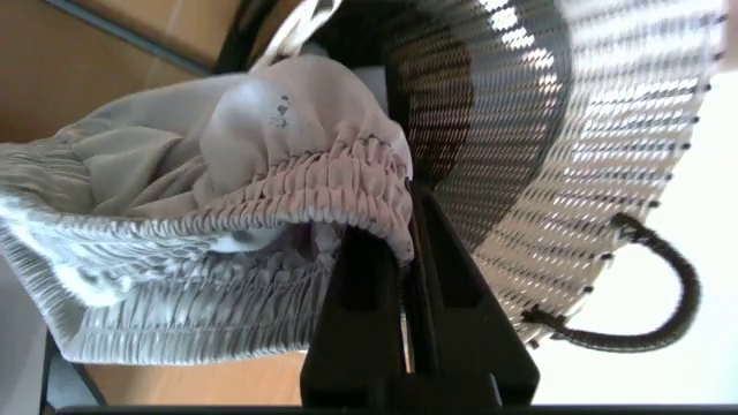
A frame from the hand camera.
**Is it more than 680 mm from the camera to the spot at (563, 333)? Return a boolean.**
false

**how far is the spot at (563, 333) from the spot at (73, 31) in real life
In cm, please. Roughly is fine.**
62 cm

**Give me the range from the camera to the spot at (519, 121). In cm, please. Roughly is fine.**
54 cm

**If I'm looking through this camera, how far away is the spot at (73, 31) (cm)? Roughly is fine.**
45 cm

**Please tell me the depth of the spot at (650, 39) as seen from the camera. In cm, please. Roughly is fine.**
41 cm

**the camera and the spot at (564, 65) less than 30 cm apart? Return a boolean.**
false

